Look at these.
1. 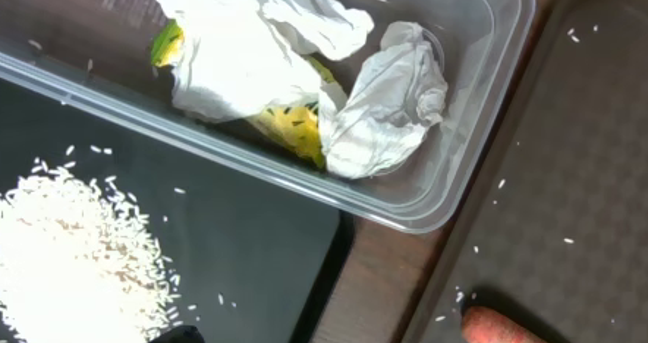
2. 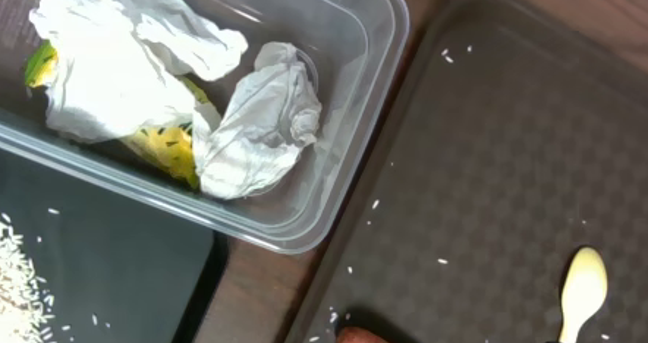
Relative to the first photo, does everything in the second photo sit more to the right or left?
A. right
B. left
B
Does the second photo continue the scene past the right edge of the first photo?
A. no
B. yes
B
